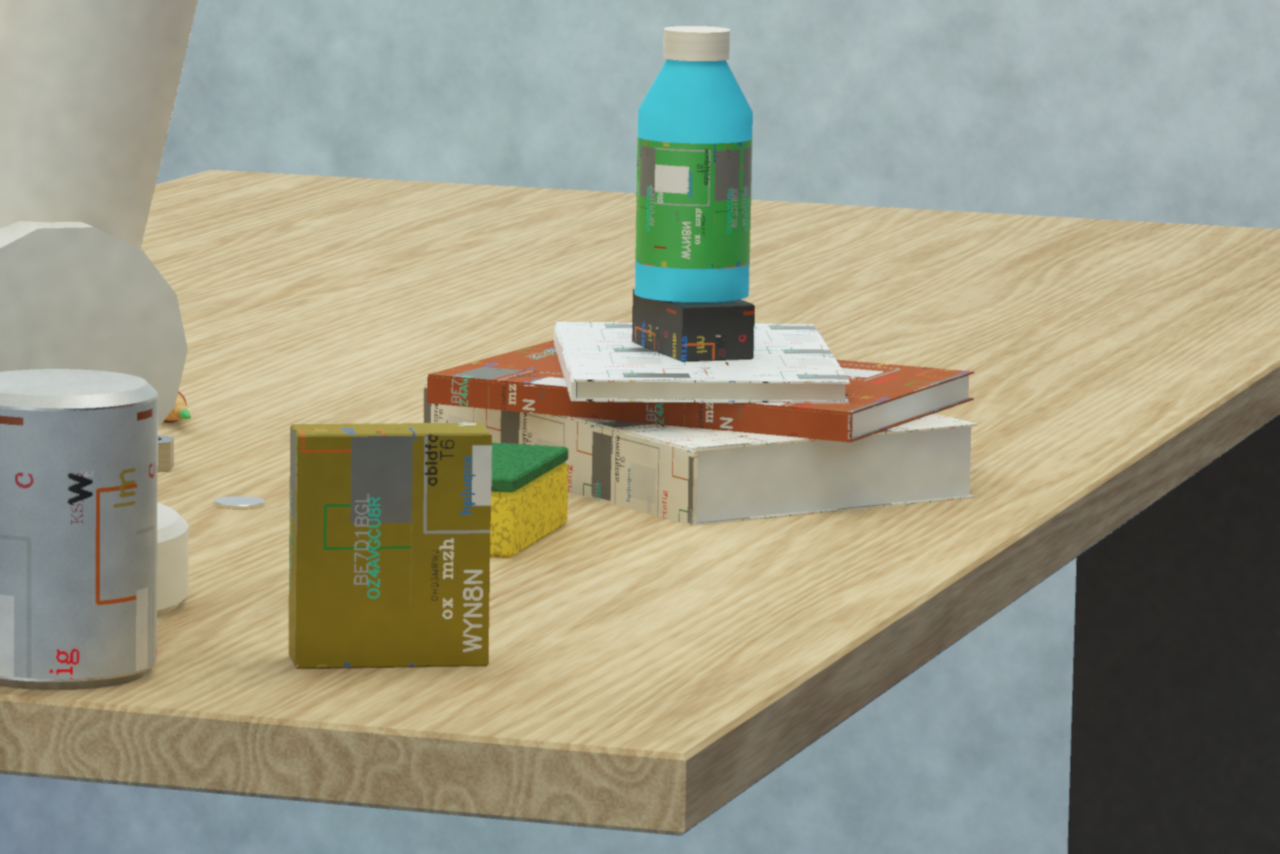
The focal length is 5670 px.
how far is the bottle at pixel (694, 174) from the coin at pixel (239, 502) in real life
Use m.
Approx. 0.26 m
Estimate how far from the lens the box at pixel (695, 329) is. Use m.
Approx. 2.55 m
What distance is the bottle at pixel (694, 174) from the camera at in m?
Approx. 2.55 m
